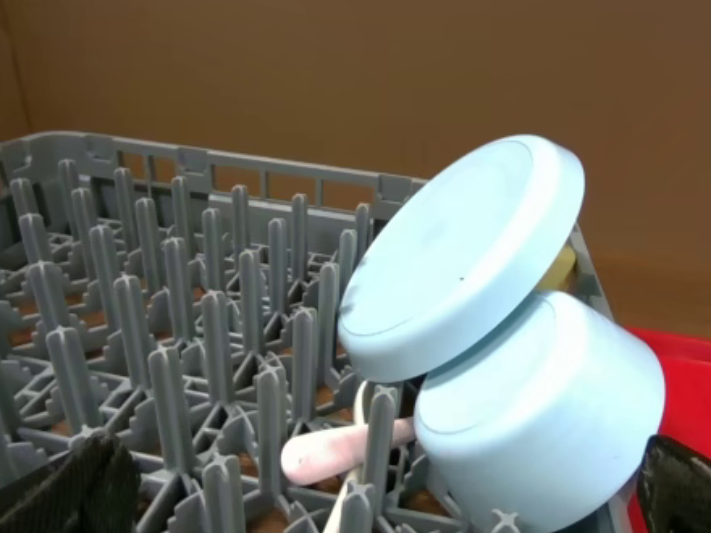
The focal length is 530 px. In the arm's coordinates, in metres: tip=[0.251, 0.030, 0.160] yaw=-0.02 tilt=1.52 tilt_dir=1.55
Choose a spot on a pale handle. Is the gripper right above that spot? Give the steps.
Pale handle: pixel (340, 454)
Going straight down, the gripper lands: below the picture
Error right in the picture ≈ -0.012 m
Error up in the picture ≈ 0.102 m
Picture right, in the arm's axes = (cos(yaw), sin(yaw)) = (cos(-0.02), sin(-0.02)) = (1.000, -0.020)
Picture up, in the arm's axes = (-sin(yaw), cos(yaw)) = (0.020, 1.000)
Move = error right · picture right + error up · picture up = -0.012 · (1.000, -0.020) + 0.102 · (0.020, 1.000) = (-0.010, 0.102) m
New position = tip + move = (0.251, 0.030) + (-0.010, 0.102) = (0.241, 0.132) m
Distance to move = √((-0.010)² + 0.102²) = 0.102 m
Lined up (within 0.02 m)? 0.102 ≥ 0.02, so no
